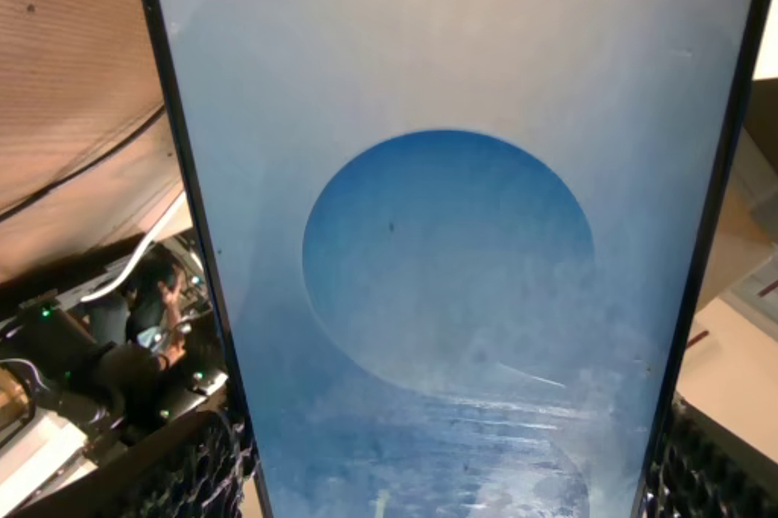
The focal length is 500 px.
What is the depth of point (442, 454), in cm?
9.2
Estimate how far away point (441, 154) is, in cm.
7.1
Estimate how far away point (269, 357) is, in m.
0.085
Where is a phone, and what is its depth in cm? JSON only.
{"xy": [456, 131], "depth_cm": 7.0}
